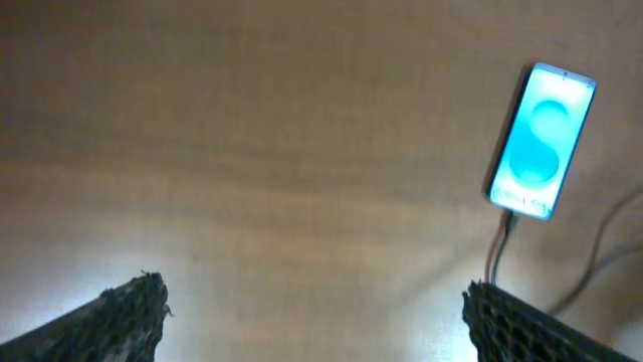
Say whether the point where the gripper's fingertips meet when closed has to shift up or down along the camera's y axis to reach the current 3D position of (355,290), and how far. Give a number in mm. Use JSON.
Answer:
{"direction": "down", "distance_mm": 90}

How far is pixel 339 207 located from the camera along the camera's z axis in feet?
1.206

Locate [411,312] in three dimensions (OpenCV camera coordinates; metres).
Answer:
(0.103, 0.150, 0.373)

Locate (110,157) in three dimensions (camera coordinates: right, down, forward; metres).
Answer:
(-0.236, -0.027, 0.360)

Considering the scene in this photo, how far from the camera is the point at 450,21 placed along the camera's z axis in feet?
1.190

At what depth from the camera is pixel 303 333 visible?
1.220ft

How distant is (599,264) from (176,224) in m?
0.488

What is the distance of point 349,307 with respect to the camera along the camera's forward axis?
1.220ft

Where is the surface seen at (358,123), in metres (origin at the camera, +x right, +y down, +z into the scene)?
(0.040, -0.065, 0.365)

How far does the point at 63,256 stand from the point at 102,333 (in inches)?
15.09

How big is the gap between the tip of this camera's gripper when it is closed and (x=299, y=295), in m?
0.292

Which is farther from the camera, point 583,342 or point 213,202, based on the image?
point 213,202

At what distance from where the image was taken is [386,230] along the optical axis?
0.369m

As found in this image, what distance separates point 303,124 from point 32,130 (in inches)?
11.82

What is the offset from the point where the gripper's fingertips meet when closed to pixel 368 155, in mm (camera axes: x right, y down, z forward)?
(53, -63, 271)

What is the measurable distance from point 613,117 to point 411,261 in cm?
28.4

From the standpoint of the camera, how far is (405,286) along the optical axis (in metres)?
0.372

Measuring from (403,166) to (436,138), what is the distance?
0.049 meters

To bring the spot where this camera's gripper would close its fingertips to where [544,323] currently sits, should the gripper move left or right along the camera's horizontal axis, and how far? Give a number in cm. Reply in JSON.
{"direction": "right", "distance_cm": 4.8}

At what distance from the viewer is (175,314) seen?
0.368m

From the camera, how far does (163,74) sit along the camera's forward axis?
1.177 feet

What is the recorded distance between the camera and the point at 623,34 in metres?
0.366

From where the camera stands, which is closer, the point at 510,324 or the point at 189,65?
the point at 510,324

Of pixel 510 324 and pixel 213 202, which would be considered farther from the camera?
pixel 213 202

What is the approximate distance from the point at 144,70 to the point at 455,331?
0.459 metres
